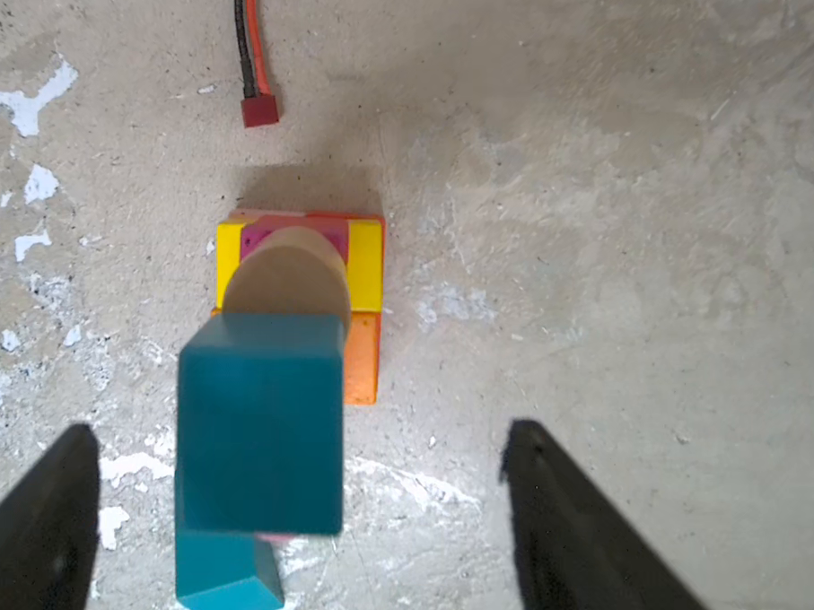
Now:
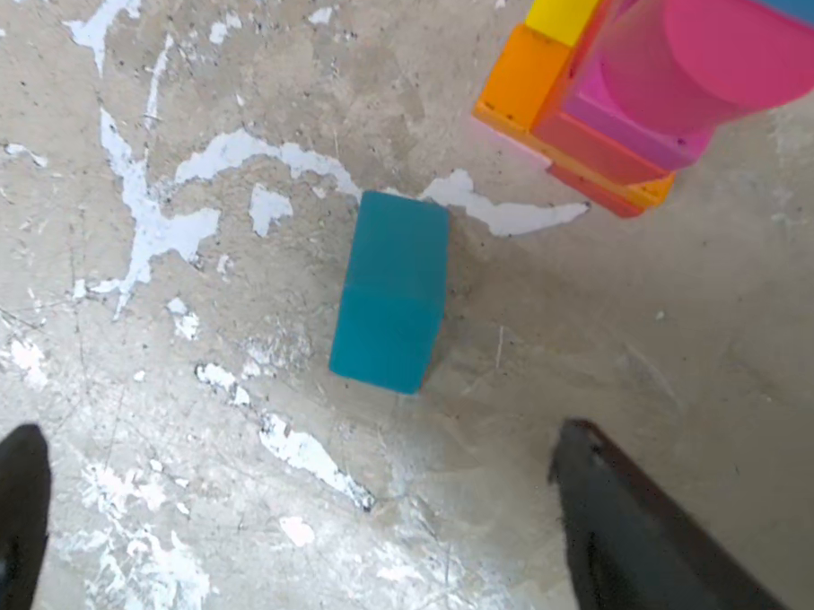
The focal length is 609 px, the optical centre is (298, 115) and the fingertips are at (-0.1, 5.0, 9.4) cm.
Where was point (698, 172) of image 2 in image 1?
[414, 311]
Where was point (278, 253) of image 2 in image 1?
[133, 556]
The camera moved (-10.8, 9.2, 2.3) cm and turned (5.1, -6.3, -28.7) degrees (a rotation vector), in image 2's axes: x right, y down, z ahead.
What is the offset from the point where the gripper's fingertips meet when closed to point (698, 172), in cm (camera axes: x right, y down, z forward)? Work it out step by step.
In image 1: (414, 311)
Lens distortion: small
With the camera's turn undone = (414, 311) rotated by (-5.1, 6.3, 28.7) degrees = (358, 426)
Disparity in x = 358 - 698 = -340 px
Pixels from centre = 358 - 298 = 60 px
Depth = (focal length * move right - pixels from centre * move ahead) / disparity = (609 * (-10.8) - 60 * 2.3) / (-340) = (-6577.2 - 138) / (-340) = -6715.2 / (-340) = 19.8 cm
Right of the camera ~ 13.0 cm
Down from the camera ~ 1.7 cm
From the fingertips = (right, down, depth) - fingertips = (13.0, 1.7, 19.8) - (-0.1, 5.0, 9.4) = (13.1, -3.3, 10.4) cm
Is that point where the fingertips would close? no
